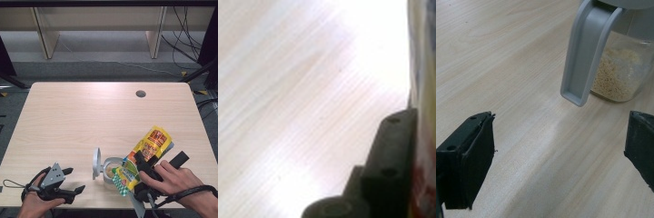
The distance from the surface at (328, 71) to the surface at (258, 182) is 134 millimeters.
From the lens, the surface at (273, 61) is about 295 millimeters away.
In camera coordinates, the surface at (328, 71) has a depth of 345 millimeters.
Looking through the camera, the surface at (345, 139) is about 465 millimeters away.
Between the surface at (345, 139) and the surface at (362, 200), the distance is 384 millimeters.
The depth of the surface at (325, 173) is 501 millimeters.
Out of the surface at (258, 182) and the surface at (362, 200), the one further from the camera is the surface at (258, 182).
